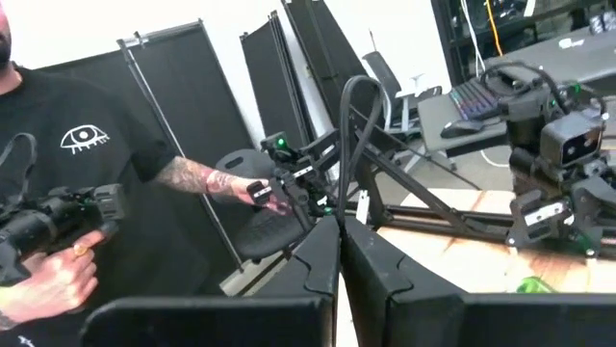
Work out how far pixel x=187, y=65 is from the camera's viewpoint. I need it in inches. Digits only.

87.7

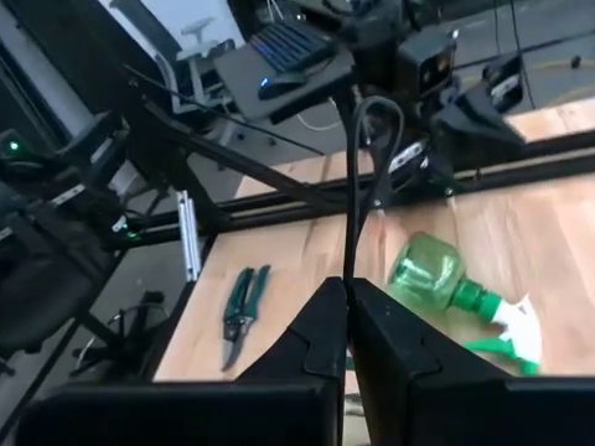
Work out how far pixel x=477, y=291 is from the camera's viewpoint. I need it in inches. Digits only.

16.7

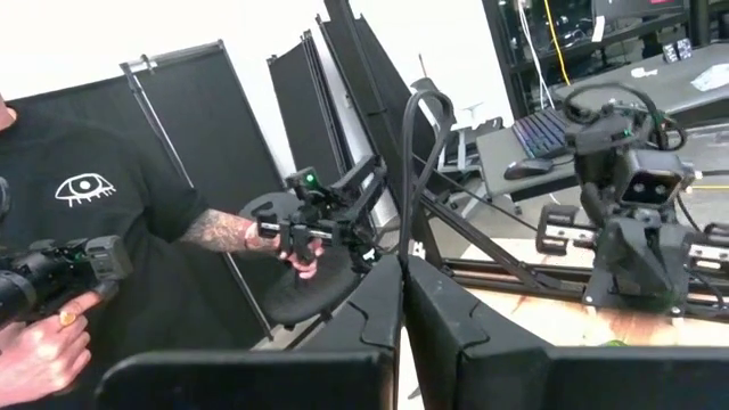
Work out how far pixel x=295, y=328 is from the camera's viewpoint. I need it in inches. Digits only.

100.7

